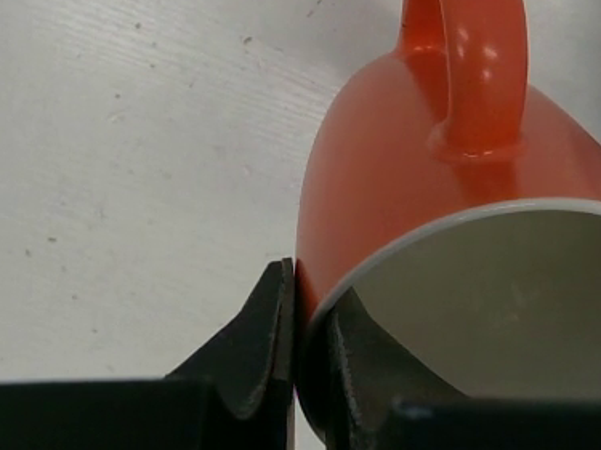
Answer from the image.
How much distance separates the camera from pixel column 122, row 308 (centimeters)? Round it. 31
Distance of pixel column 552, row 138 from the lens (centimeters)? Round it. 11
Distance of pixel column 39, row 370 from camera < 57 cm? yes
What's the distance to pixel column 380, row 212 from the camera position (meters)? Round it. 0.11
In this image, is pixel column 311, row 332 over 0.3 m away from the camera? no
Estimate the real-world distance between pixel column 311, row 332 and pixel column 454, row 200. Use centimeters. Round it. 3
